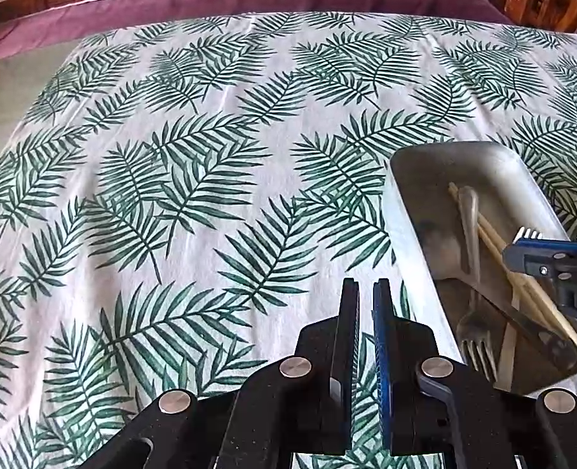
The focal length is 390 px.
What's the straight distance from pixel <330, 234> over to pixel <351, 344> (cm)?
22.7 cm
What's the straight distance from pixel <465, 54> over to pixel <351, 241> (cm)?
39.4 cm
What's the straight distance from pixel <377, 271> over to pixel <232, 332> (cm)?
11.8 cm
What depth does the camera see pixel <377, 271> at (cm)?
29.4 cm
